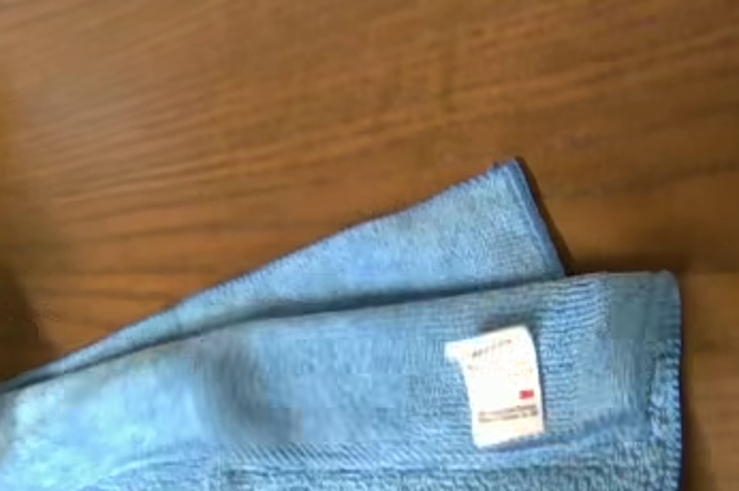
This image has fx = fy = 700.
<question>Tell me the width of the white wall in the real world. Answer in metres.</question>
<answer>no white wall in view</answer>
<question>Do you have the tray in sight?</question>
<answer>nope</answer>
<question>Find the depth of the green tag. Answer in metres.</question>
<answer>green tag not visible</answer>
<question>Do you see a white tag anywhere?</question>
<answer>yep</answer>
